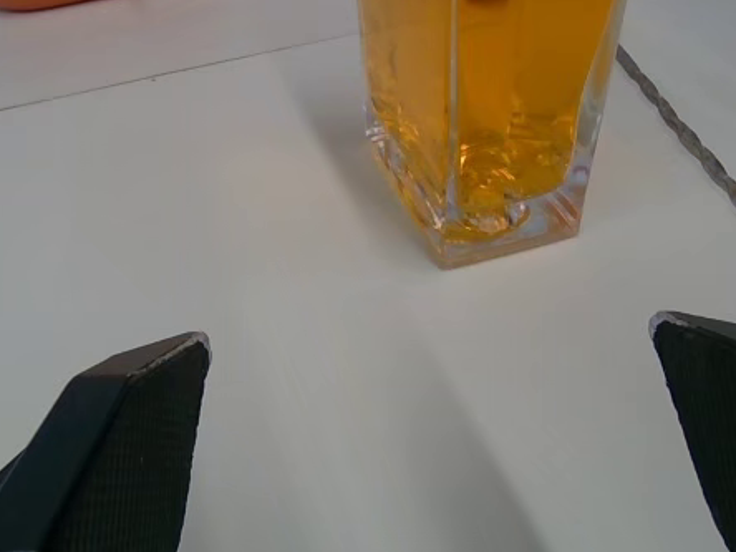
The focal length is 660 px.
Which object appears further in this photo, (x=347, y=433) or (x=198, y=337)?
(x=347, y=433)

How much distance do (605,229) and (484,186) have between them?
0.05 m

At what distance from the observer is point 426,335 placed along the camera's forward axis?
0.19 meters

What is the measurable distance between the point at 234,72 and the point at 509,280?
0.643ft

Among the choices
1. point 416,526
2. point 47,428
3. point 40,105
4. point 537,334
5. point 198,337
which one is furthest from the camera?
point 40,105

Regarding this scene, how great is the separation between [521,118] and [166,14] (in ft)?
0.94

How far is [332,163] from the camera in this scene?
0.861ft

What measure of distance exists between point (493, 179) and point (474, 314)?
1.78 inches

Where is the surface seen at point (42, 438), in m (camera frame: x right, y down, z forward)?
(-0.034, 0.017, 0.067)

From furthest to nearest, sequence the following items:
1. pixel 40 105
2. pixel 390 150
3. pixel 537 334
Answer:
pixel 40 105 > pixel 390 150 > pixel 537 334

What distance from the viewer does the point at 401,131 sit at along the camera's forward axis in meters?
0.23

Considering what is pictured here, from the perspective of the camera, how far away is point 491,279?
0.681 ft

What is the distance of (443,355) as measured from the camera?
0.19 metres

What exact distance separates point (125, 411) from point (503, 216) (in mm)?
167

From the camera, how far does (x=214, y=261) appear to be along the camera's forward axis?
223mm

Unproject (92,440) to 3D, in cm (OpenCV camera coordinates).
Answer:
(-2.8, 1.6, 6.5)

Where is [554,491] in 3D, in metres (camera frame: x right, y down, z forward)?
(0.043, 0.050, 0.151)

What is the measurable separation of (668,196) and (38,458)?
0.735 ft

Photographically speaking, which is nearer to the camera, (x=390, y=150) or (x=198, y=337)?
(x=198, y=337)

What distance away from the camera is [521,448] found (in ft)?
0.53

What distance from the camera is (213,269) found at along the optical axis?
220 mm

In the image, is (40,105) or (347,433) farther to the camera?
(40,105)

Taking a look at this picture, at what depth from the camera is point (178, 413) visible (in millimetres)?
87
